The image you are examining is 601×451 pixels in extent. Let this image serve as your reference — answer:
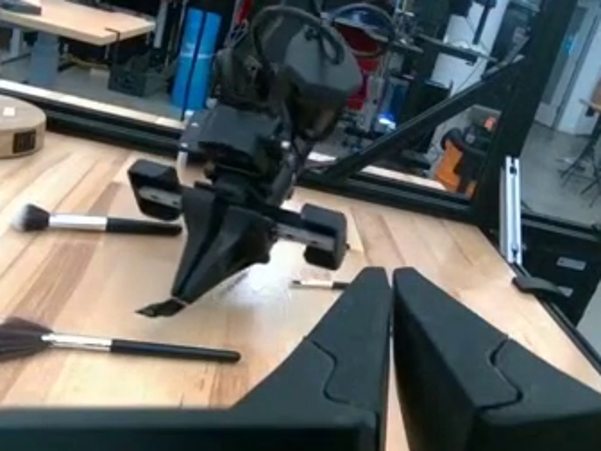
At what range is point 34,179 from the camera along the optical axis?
0.582 meters

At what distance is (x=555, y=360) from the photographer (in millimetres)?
507

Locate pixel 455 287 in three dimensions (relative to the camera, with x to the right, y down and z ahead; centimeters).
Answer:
(16.2, 6.4, 59.7)

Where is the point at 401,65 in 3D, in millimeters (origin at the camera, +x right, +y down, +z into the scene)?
(665, -1050, 3716)

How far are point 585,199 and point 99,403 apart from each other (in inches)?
153.22

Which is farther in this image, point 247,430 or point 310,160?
point 310,160

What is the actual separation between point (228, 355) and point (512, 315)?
310 mm

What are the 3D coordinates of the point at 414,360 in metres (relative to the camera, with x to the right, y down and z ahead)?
(0.017, 0.020, 0.088)

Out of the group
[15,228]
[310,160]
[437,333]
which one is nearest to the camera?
[437,333]

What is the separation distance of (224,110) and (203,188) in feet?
0.212

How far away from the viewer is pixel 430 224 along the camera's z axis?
75.6 centimetres

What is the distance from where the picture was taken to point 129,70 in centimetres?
219.5

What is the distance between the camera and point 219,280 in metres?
0.447

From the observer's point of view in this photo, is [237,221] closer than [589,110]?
Yes

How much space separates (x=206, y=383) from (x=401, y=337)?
30.0 centimetres

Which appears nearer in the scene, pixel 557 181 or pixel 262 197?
pixel 262 197

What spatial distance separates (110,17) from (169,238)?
6.254 feet

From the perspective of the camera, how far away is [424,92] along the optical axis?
11.773ft

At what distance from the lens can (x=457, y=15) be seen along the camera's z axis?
3.773m

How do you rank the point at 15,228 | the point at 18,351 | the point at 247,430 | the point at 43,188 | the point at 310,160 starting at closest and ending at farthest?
the point at 247,430
the point at 18,351
the point at 15,228
the point at 43,188
the point at 310,160

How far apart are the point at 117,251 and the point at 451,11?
12.210ft

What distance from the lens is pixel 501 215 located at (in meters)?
0.744

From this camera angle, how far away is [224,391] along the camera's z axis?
14.62 inches
